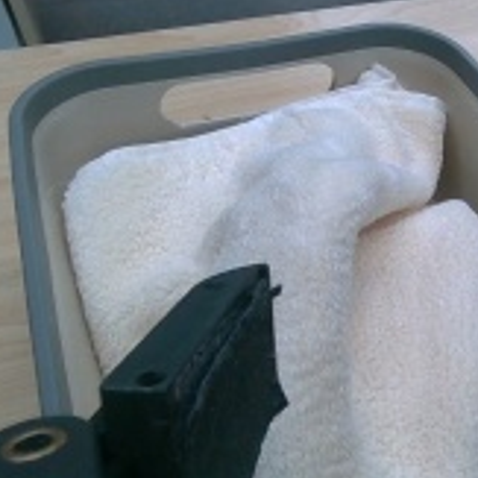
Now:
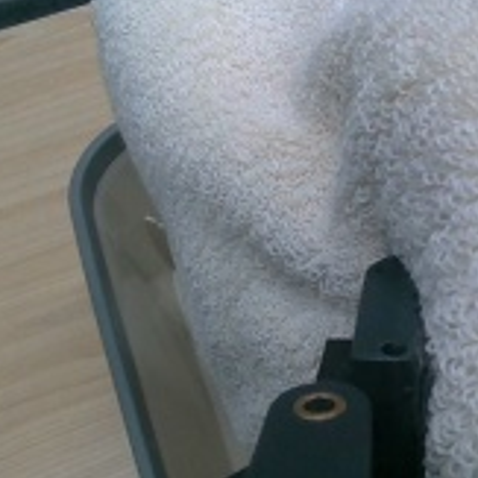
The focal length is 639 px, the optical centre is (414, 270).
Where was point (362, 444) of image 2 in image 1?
on the gripper
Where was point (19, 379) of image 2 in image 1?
out of view
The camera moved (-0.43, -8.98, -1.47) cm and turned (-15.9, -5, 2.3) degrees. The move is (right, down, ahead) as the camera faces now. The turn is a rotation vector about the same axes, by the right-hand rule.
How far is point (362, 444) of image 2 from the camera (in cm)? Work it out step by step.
Match in image 1: it moves with the camera, so can't triangulate
Estimated depth ≈ 6.5 cm
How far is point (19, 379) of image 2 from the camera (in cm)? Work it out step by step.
Match in image 1: out of view, so can't triangulate
Estimated depth ≈ 30.0 cm
